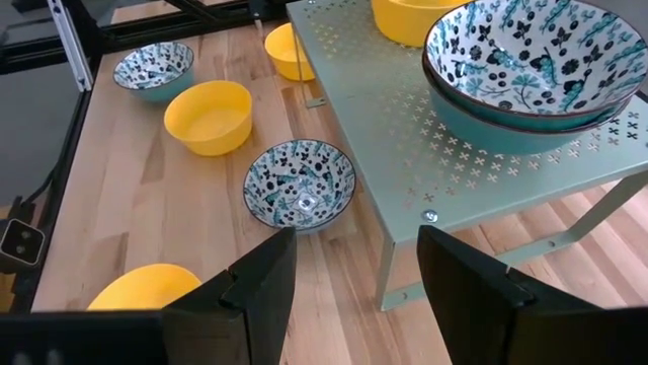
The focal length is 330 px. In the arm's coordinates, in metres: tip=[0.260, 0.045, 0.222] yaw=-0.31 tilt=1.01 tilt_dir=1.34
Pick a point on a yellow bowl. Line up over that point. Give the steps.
Yellow bowl: at (208, 116)
Where the gripper would land: (374, 360)
Gap right in the picture ≈ -0.221 m
Gap up in the picture ≈ 0.326 m
Picture right, in the arm's axes = (cos(yaw), sin(yaw)) = (cos(-0.31), sin(-0.31)) = (0.952, -0.305)
Picture up, in the arm's axes = (-sin(yaw), cos(yaw)) = (0.305, 0.952)
Move = gap right * picture right + gap up * picture up = -0.221 * (0.952, -0.305) + 0.326 * (0.305, 0.952) = (-0.111, 0.378) m
Target = tip + move = (0.260, 0.045) + (-0.111, 0.378) = (0.149, 0.423) m
Length of the move = sqrt((-0.111)^2 + 0.378^2) = 0.394 m
Already lined up (within 0.02 m)? 0.394 >= 0.02, so no
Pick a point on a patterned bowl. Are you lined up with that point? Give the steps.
Patterned bowl: at (539, 61)
Where the gripper would land: (374, 360)
Gap right in the picture ≈ 0.136 m
Gap up in the picture ≈ 0.160 m
Picture right, in the arm's axes = (cos(yaw), sin(yaw)) = (cos(-0.31), sin(-0.31)) = (0.952, -0.305)
Picture up, in the arm's axes = (-sin(yaw), cos(yaw)) = (0.305, 0.952)
Move = gap right * picture right + gap up * picture up = 0.136 * (0.952, -0.305) + 0.160 * (0.305, 0.952) = (0.178, 0.111) m
Target = tip + move = (0.260, 0.045) + (0.178, 0.111) = (0.438, 0.156) m
Length of the move = sqrt(0.178^2 + 0.111^2) = 0.210 m
Lined up (within 0.02 m)? 0.210 >= 0.02, so no
